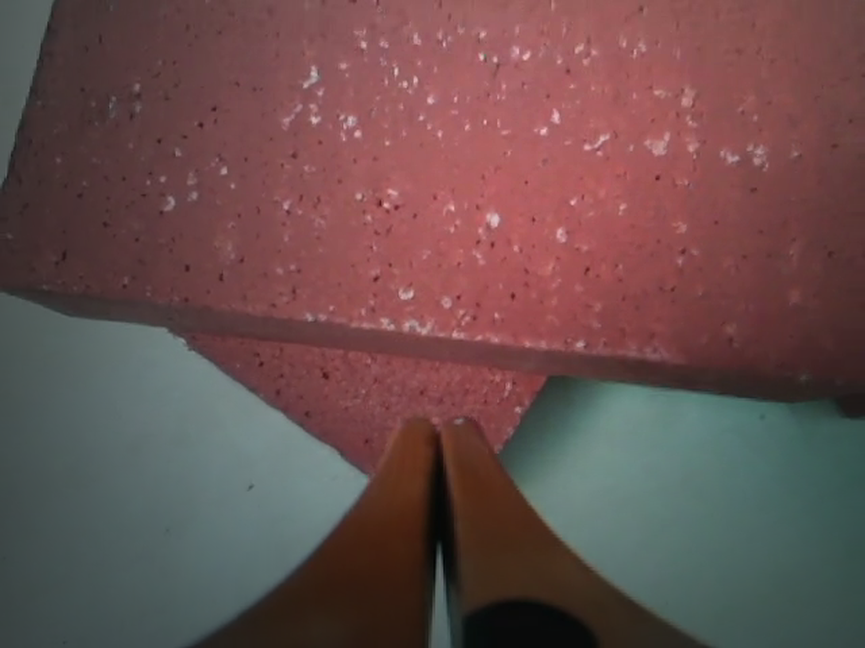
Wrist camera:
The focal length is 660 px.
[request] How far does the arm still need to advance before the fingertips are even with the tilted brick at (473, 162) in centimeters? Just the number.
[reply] 7.8
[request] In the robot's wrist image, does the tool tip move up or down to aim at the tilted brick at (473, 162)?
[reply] up
